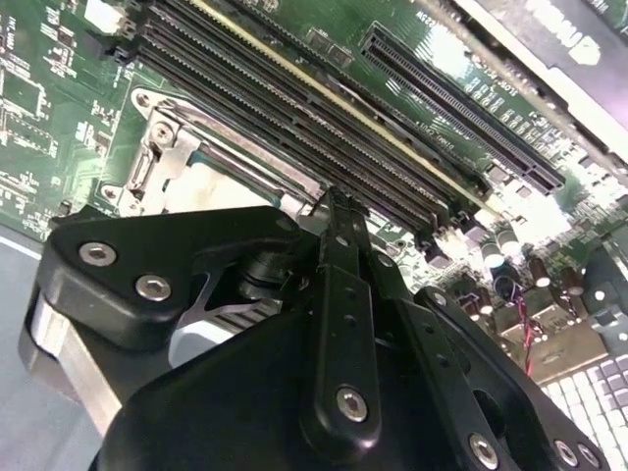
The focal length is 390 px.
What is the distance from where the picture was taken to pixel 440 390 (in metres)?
0.073

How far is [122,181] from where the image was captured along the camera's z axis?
180 millimetres

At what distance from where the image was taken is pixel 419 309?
98mm

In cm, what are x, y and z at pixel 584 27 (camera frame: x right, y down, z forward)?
(4.3, -3.2, 6.0)

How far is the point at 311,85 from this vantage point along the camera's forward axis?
138 mm

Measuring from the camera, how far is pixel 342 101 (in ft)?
0.462

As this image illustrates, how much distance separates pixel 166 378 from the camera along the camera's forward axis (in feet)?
0.199

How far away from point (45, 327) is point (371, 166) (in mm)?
118

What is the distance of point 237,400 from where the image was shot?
62 millimetres

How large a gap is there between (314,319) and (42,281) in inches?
2.01

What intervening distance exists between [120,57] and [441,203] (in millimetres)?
130

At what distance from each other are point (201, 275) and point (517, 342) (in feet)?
0.550

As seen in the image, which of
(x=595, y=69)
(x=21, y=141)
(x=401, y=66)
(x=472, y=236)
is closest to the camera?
(x=595, y=69)

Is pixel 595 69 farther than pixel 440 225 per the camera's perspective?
No

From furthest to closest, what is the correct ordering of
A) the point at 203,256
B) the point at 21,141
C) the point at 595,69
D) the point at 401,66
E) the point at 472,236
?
1. the point at 21,141
2. the point at 472,236
3. the point at 401,66
4. the point at 203,256
5. the point at 595,69

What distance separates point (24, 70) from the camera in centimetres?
15.1

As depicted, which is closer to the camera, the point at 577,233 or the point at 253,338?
the point at 253,338

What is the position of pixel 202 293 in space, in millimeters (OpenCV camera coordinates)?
(-27, 15, 94)

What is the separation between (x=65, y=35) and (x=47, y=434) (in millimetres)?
165

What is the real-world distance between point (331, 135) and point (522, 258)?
0.347 feet

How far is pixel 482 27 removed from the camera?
0.210ft

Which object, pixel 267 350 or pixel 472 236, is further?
pixel 472 236

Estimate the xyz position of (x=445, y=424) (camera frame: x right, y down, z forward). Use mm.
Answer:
(23, 33, 66)
